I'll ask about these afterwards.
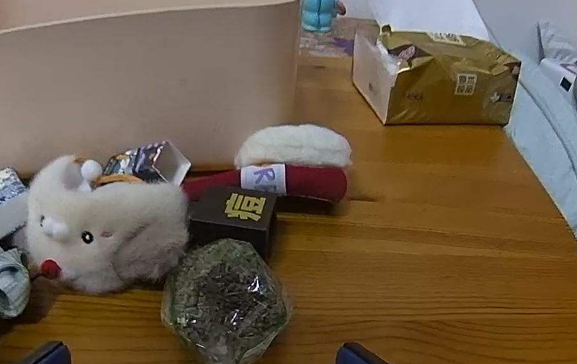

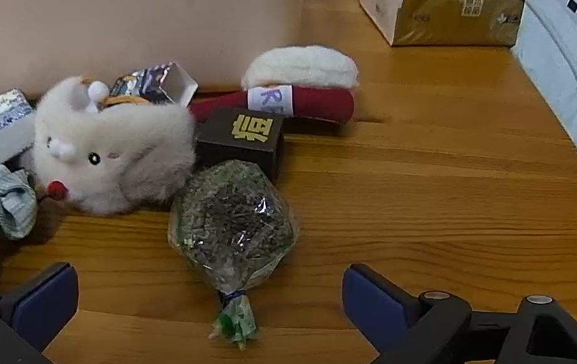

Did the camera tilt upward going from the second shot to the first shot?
yes
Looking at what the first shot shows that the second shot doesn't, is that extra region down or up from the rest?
up
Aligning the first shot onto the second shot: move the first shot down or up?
up
